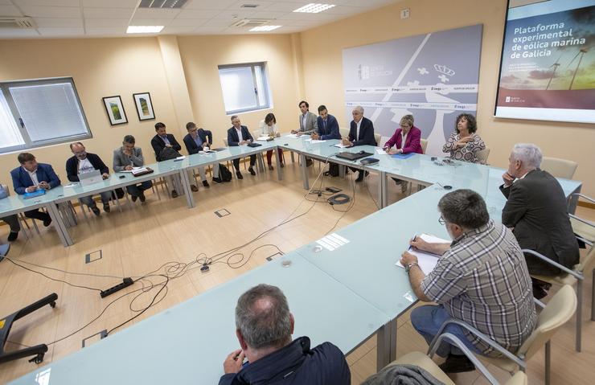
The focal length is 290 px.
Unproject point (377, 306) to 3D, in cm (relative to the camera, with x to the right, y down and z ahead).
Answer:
(38, 55, 138)

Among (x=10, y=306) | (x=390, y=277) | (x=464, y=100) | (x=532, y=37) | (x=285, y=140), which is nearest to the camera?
(x=390, y=277)

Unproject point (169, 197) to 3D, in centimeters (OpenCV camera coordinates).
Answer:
(-243, 9, 544)

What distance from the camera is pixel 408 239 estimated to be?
189cm

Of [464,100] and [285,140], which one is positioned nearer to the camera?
[464,100]

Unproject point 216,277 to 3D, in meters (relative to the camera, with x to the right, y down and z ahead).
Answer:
(-0.84, 0.89, 2.98)

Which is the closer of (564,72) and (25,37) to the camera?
(564,72)

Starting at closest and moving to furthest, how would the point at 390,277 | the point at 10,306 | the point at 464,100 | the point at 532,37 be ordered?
the point at 390,277
the point at 10,306
the point at 532,37
the point at 464,100

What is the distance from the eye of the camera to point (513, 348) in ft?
4.31

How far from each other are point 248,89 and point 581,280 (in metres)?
7.05

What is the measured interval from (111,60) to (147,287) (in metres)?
4.62

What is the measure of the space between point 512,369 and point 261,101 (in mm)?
7246

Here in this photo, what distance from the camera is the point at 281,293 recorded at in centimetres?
102

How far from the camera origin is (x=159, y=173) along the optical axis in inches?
173

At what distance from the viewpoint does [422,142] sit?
162 inches

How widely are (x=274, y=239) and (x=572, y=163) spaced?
3.07 meters

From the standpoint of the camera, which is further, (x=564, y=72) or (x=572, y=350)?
(x=564, y=72)

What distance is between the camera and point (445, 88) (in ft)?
15.4

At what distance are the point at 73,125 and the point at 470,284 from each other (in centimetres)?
665

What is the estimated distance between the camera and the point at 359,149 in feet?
14.1

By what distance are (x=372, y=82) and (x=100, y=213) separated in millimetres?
5687

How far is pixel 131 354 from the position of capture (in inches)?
48.6

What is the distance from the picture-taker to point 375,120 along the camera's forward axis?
606cm
